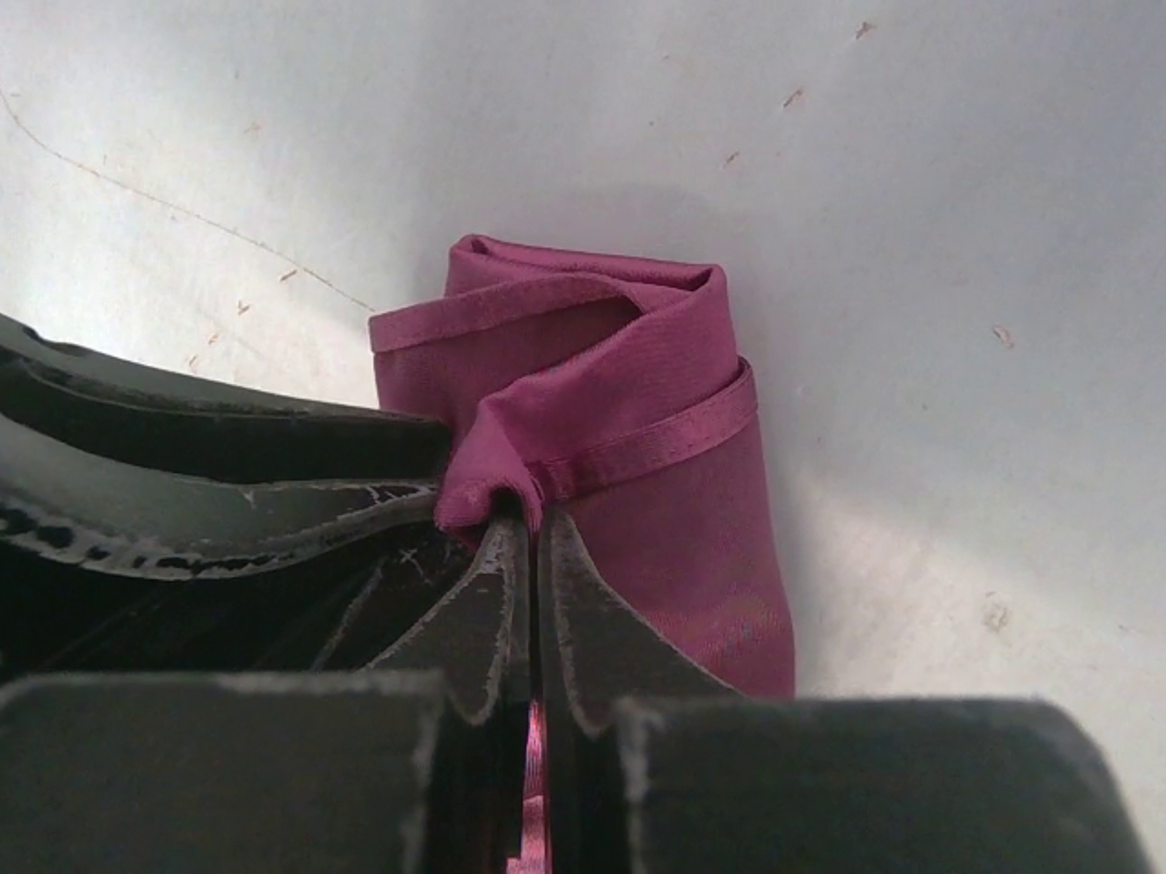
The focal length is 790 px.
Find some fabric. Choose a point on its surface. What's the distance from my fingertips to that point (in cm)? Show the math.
Where the fingertips would meet: pixel (535, 526), depth: about 14.9 cm
Fabric: pixel (578, 368), depth: about 14.3 cm
Ahead = object depth - fingertip depth = 14.3 - 14.9 = -0.6 cm
Right of the fingertips: about 0.8 cm
Down from the fingertips: about -2.9 cm
Total distance = sqrt(ahead^2 + right^2 + down^2) = sqrt((-0.6)^2 + 0.8^2 + (-2.9)^2) = 3.1 cm
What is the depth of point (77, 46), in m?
0.22
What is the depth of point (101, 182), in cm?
22.7
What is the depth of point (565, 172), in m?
0.17
